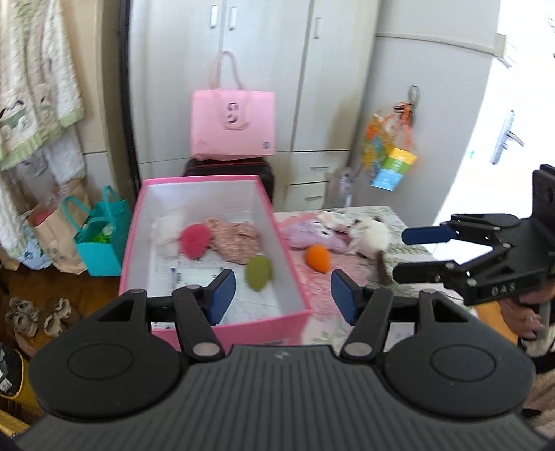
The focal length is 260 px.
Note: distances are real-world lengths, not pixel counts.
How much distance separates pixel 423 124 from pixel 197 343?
1024mm

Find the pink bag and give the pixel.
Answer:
(233,125)

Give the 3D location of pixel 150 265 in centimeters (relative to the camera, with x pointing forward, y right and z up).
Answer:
(38.9, -21.6, -8.5)

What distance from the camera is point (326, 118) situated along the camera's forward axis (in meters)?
1.167

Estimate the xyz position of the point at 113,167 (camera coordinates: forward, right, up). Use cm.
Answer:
(105.2, -80.3, 22.8)

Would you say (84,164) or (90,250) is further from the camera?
(84,164)

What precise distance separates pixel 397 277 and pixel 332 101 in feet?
3.649

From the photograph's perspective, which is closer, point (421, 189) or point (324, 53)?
point (421, 189)

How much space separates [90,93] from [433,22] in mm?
1416

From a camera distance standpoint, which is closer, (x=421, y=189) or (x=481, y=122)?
(x=481, y=122)

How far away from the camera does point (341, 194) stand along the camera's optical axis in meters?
1.328

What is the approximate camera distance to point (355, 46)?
970 mm

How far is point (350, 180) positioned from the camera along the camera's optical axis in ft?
4.373

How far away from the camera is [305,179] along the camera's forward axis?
135.6cm

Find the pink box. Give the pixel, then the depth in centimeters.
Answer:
[222, 243], 41.7 centimeters

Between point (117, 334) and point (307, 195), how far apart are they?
1394 mm

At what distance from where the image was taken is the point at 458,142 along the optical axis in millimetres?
685

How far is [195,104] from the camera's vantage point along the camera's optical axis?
0.858 m

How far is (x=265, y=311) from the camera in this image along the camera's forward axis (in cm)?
35.9
